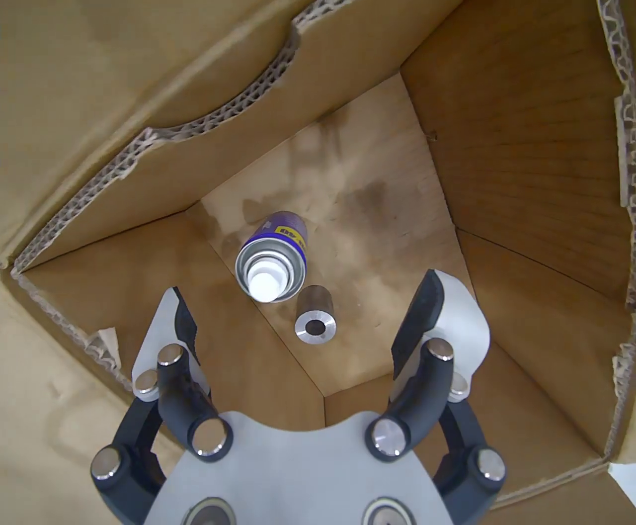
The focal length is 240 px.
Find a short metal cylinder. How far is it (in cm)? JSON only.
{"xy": [313, 317], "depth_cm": 21.6}
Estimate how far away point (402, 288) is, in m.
0.259
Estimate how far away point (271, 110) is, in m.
0.109
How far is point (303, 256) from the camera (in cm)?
15.7
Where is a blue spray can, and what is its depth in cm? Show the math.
Position in the image: (271, 263)
Endpoints: (236, 257), (306, 257)
Size in pixels = 306 − 236 = 70 px
Real size ≈ 4.2 cm
Depth = focal length × real size / size in pixels = 240 × 4.2 / 70 = 14.4 cm
